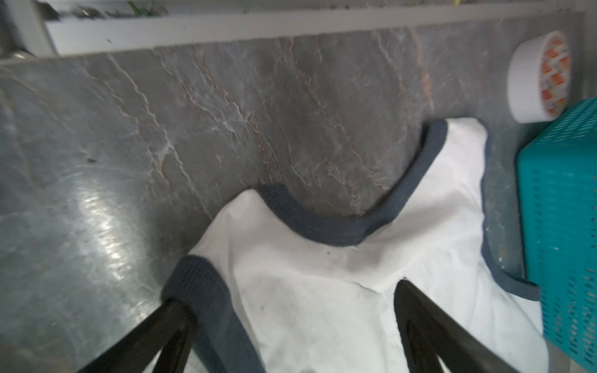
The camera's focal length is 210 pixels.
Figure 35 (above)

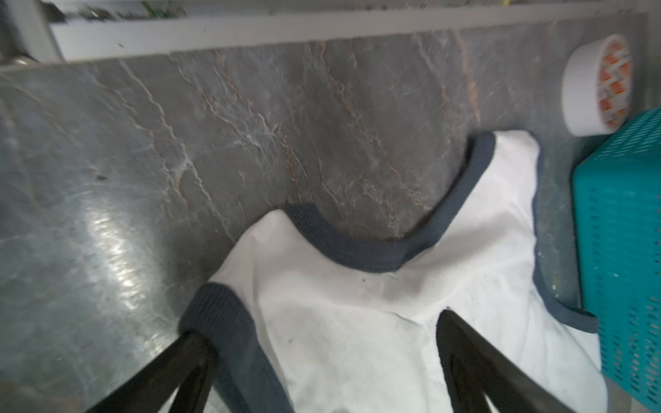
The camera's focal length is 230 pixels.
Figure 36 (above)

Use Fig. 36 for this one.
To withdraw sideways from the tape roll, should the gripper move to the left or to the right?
Left
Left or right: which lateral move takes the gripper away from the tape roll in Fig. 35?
Left
